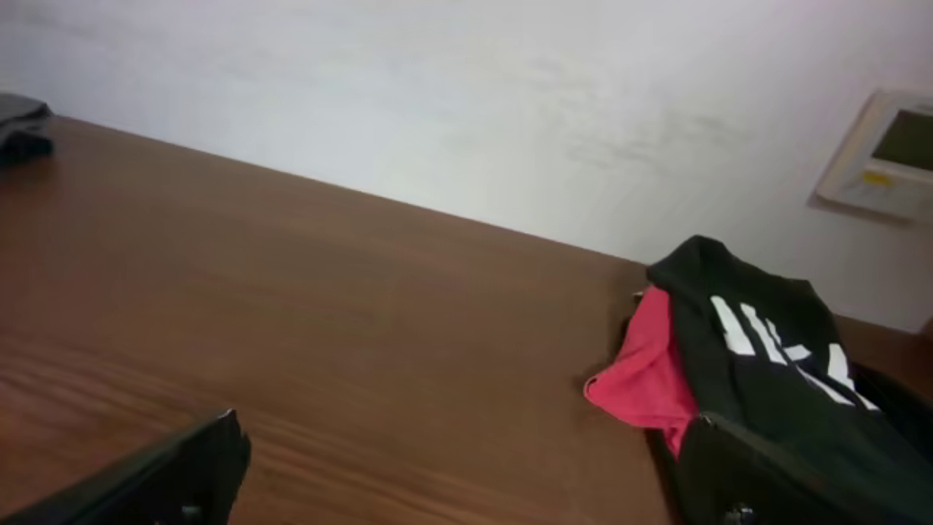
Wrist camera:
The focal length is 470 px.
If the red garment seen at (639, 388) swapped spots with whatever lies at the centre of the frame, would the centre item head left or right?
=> Right
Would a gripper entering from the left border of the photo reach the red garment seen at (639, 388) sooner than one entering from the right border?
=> No
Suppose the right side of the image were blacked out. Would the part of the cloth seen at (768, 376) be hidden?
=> Yes
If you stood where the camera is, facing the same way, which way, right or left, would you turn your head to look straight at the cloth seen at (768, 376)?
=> Right
